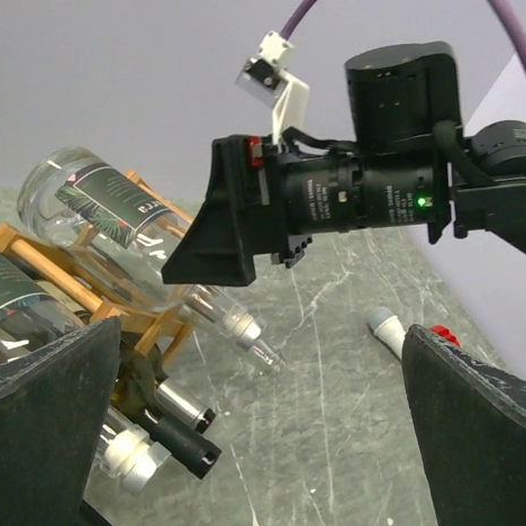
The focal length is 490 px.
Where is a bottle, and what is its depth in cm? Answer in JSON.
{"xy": [87, 208], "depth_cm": 40.5}
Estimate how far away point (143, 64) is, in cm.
72.3
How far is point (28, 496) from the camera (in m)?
0.096
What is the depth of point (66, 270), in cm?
43.6
